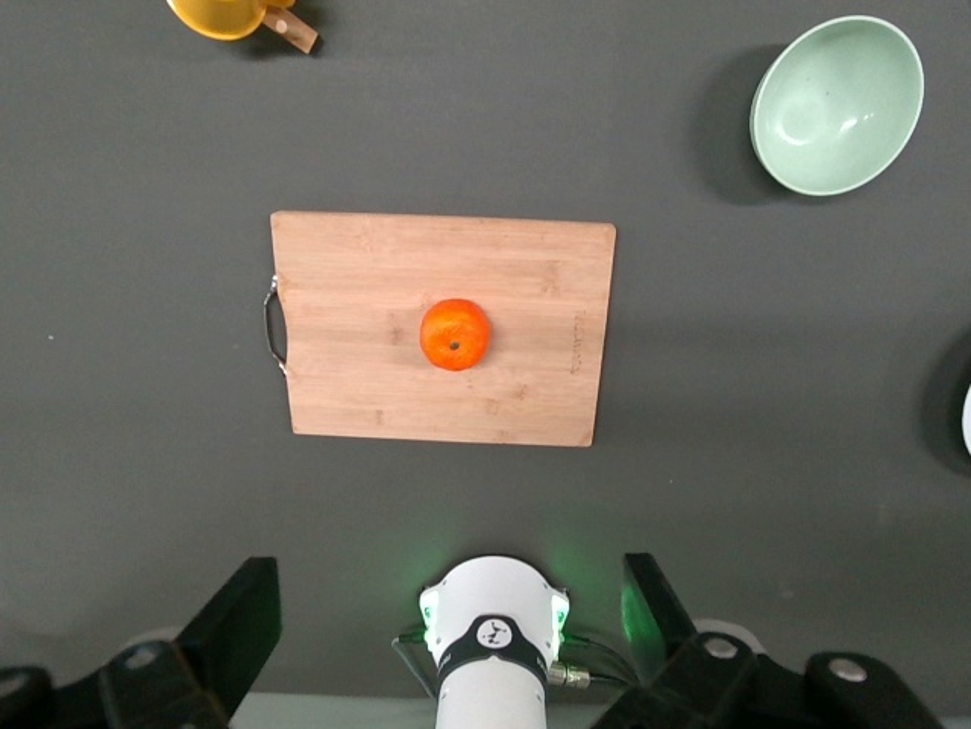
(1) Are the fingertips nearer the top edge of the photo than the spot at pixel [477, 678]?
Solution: Yes
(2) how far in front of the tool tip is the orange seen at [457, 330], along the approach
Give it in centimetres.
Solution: About 39 centimetres
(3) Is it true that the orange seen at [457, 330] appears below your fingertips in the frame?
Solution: No
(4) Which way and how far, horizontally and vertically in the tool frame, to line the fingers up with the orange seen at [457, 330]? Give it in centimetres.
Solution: Left 2 centimetres, up 7 centimetres
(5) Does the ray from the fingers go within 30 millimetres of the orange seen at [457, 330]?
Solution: No
